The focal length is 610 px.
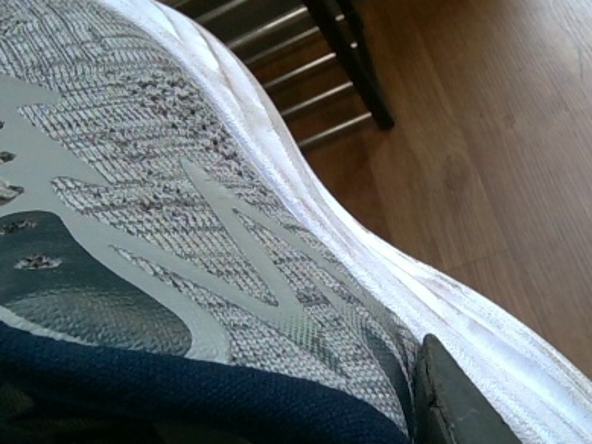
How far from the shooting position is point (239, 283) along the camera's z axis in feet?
0.284

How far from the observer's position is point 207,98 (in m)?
0.147

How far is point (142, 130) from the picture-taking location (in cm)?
12.7

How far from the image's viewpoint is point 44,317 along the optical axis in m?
0.074

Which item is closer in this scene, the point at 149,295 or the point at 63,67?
the point at 149,295

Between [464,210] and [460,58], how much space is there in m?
0.205

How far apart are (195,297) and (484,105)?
63.8cm

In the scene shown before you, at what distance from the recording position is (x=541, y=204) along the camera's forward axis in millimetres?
588

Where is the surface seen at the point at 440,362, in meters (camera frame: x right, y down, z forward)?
(0.020, 0.019, 0.081)

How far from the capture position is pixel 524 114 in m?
0.636

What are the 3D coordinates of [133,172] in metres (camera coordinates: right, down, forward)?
(-0.029, -0.009, 0.113)

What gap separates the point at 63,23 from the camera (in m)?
0.157

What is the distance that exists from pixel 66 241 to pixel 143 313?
0.070 ft

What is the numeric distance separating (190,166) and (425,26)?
0.706 m

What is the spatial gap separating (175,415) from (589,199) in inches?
23.11

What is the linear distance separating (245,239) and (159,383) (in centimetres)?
3.7

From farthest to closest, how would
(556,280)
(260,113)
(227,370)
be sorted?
(556,280), (260,113), (227,370)

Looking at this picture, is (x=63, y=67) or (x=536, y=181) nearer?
(x=63, y=67)

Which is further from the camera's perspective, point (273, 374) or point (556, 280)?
point (556, 280)

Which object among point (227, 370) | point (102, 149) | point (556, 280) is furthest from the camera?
point (556, 280)

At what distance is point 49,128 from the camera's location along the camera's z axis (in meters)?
0.123

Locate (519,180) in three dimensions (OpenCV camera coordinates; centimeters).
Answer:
(23.1, -4.3, 60.7)

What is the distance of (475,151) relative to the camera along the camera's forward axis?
64.2cm
